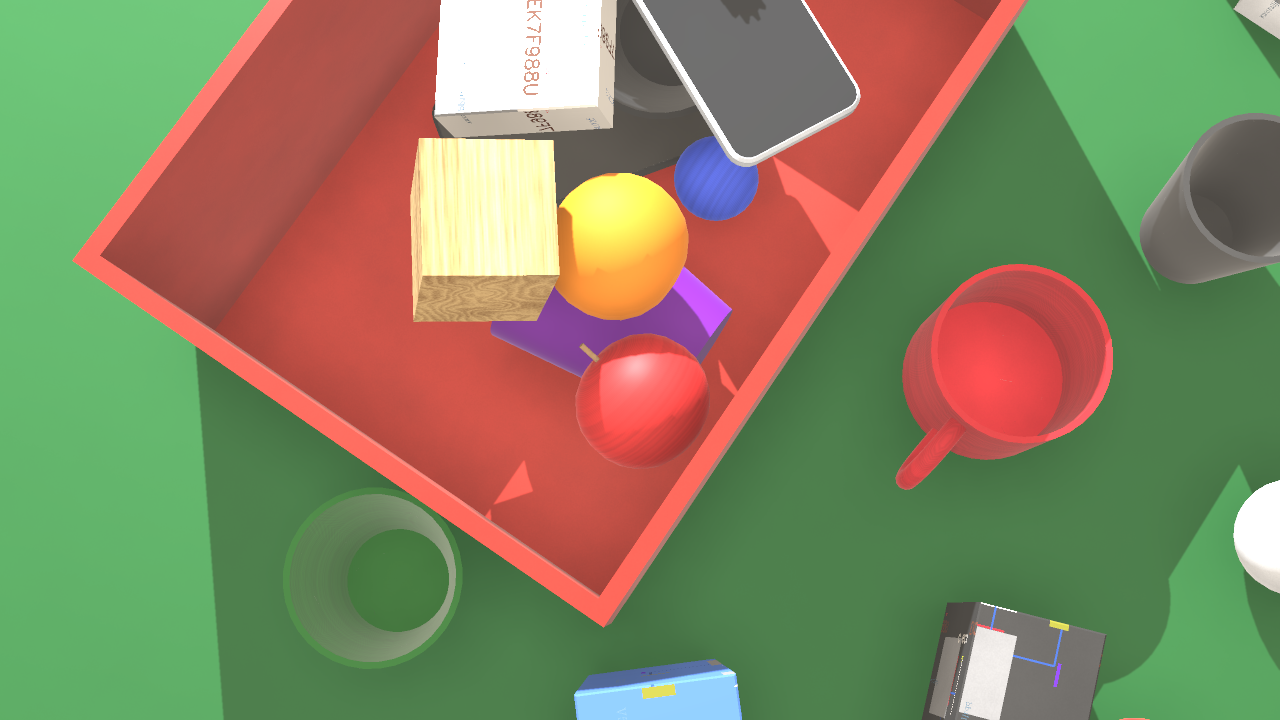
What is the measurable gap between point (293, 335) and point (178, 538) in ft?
0.384

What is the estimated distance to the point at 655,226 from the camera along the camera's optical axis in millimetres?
639

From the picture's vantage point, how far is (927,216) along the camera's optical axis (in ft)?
2.588

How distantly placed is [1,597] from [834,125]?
19.20 inches

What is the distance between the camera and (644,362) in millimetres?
649

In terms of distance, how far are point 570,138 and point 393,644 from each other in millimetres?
271

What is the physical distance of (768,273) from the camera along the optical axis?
2.562 ft

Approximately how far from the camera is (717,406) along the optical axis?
770mm

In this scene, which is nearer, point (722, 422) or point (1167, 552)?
point (722, 422)

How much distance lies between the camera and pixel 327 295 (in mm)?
779

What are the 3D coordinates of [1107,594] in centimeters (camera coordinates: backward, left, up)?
(-75.7, -23.4, -11.7)

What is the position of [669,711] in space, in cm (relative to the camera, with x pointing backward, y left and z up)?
(-57.9, -1.1, -13.5)

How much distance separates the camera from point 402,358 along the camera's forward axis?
77.4 cm

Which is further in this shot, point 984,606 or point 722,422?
point 984,606

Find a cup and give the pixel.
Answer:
[372, 578]

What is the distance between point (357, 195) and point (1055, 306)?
0.358m

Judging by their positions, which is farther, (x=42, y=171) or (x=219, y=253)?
(x=42, y=171)

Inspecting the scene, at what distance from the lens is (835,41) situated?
801 millimetres
